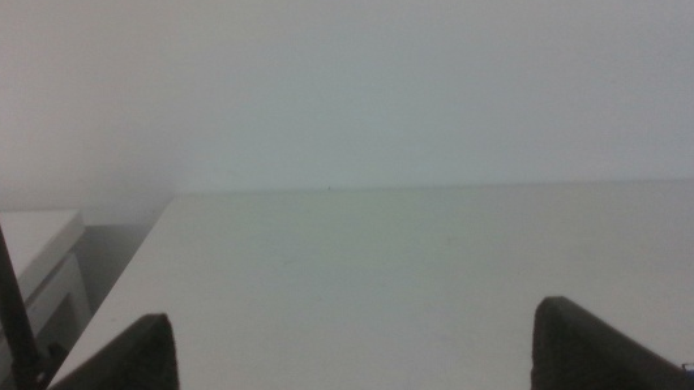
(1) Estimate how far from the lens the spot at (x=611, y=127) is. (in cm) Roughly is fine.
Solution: 63 cm
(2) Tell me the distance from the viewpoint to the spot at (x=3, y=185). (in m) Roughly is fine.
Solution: 0.66 m
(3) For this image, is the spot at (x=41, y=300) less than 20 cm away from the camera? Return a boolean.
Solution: False
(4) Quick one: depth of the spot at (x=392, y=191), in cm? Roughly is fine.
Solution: 65 cm
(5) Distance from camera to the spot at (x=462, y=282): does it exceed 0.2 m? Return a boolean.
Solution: True
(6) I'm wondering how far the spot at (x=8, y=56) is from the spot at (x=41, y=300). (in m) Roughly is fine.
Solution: 0.25 m
